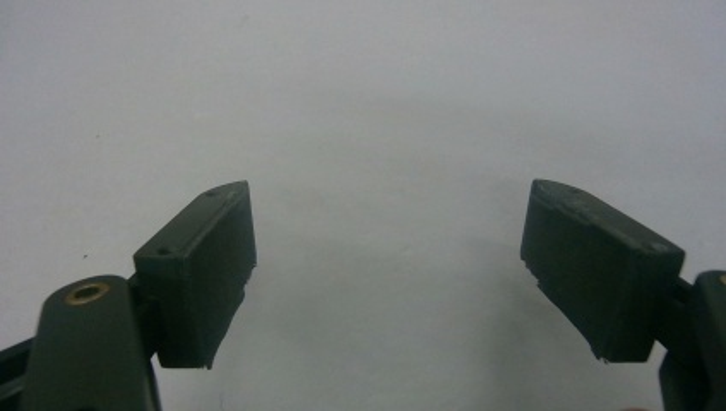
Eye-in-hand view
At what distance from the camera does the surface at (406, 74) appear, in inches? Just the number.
6

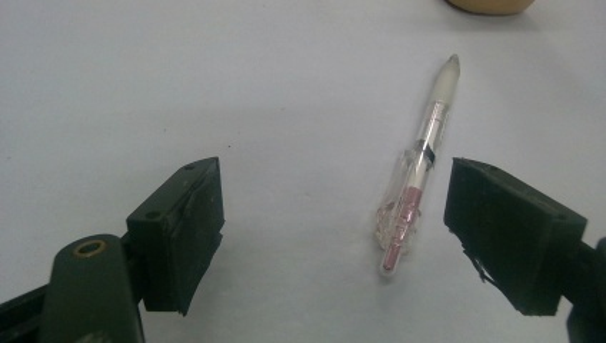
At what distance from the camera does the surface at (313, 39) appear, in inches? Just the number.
8

